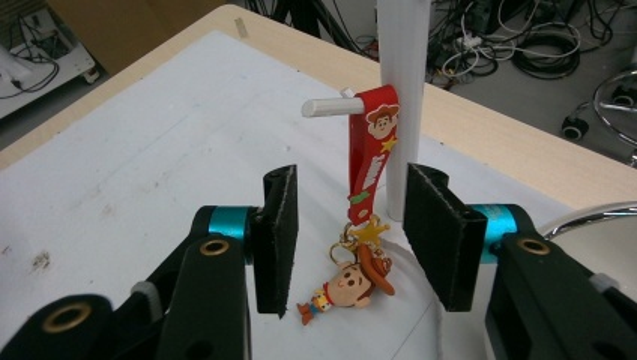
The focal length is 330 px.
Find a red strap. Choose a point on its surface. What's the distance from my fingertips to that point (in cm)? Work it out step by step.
Where the fingertips would meet: pixel (343, 204), depth ≈ 11.2 cm
Red strap: pixel (373, 125), depth ≈ 14.4 cm
Forward = object depth − fingertip depth = 14.4 − 11.2 = 3.2 cm
Right of the fingertips ≈ 1.6 cm
Down from the fingertips ≈ -3.3 cm
Total distance = √(forward² + right² + down²) = √(3.2² + 1.6² + (-3.3)²) = 4.9 cm
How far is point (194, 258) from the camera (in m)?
0.065
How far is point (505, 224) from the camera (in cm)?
8.0
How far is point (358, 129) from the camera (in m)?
0.151
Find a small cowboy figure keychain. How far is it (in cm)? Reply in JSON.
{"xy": [346, 291], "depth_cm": 22.2}
